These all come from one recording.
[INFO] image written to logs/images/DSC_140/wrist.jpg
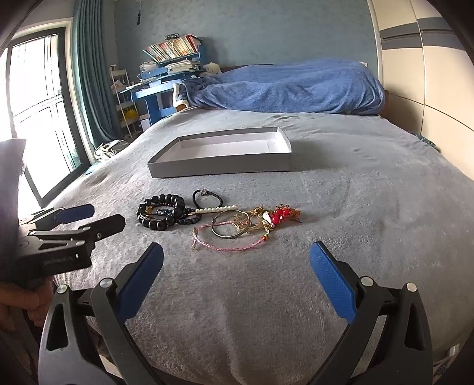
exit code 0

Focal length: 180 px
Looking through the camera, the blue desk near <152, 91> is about 56 inches away.
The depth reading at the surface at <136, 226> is 9 inches.
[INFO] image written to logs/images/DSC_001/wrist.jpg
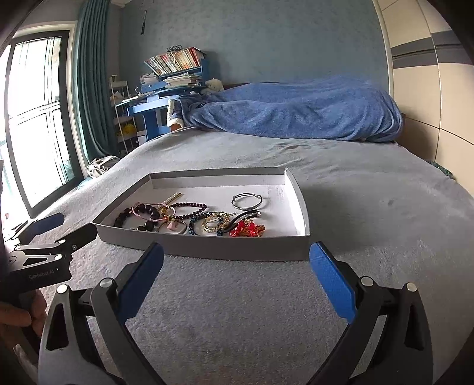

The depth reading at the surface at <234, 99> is 45 inches.
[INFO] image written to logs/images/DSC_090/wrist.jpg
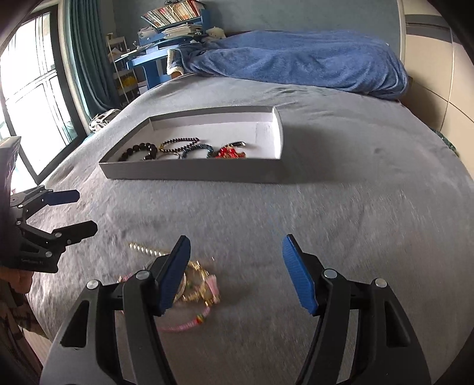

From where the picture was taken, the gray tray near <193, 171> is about 9 inches away.
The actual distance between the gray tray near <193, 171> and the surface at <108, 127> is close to 18 inches.
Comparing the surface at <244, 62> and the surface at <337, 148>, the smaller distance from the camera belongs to the surface at <337, 148>.
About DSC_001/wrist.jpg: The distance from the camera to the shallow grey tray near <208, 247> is 7 inches.
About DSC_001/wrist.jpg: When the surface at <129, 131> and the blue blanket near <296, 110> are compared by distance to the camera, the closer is the blue blanket near <296, 110>.
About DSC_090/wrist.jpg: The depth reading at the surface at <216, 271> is 6 inches.
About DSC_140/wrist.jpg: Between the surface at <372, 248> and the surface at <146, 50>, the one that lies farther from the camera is the surface at <146, 50>.
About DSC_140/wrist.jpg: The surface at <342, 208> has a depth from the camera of 9 inches.
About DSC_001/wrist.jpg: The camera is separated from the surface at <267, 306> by 5 inches.
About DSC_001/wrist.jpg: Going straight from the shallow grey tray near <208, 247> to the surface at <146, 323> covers 4 inches.
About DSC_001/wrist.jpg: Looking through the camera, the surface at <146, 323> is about 5 inches away.
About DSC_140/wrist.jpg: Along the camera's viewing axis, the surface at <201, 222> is 9 inches out.
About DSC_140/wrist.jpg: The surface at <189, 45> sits 53 inches from the camera.
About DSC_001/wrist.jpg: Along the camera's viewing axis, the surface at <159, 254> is 4 inches out.
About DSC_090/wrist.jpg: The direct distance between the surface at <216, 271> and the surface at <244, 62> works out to 40 inches.
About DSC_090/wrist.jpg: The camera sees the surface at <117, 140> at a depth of 15 inches.
